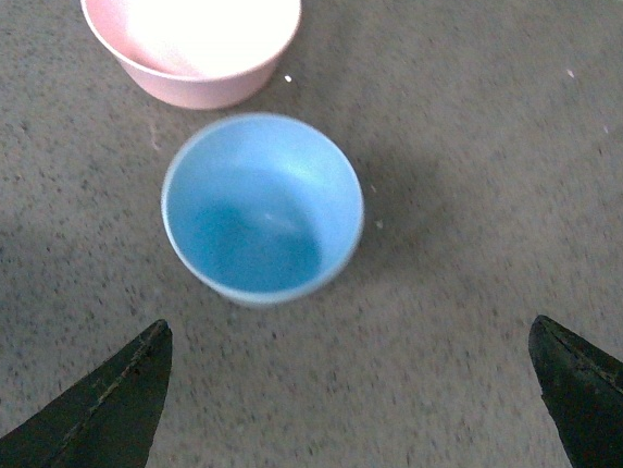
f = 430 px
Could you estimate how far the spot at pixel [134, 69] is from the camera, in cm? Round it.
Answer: About 22 centimeters
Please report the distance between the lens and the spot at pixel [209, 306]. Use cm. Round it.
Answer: About 23 centimeters
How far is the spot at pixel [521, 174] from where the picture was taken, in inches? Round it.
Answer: About 11 inches
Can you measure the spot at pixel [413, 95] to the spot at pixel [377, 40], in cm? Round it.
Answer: About 5 centimeters
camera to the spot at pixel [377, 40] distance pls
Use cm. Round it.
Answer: About 31 centimeters
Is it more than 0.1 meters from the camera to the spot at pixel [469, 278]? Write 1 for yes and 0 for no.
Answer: 1
